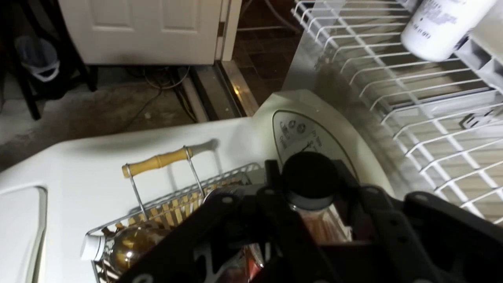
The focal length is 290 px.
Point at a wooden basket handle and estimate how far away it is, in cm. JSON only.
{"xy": [156, 162], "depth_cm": 42.3}
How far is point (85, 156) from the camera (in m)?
0.56
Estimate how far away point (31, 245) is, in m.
0.46
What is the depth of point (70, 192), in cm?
51.2
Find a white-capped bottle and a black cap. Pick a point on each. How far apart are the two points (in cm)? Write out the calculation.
White-capped bottle: at (444, 19), depth ≈ 39.2 cm
Black cap: at (309, 175), depth ≈ 14.2 cm
Gap in the image plane ≈ 29.6 cm
Depth gap = 39.2 − 14.2 = 25.0 cm
Straight-line distance = √(gap in the image plane² + depth gap²) = √(29.6² + 25.0²) = 38.7 cm
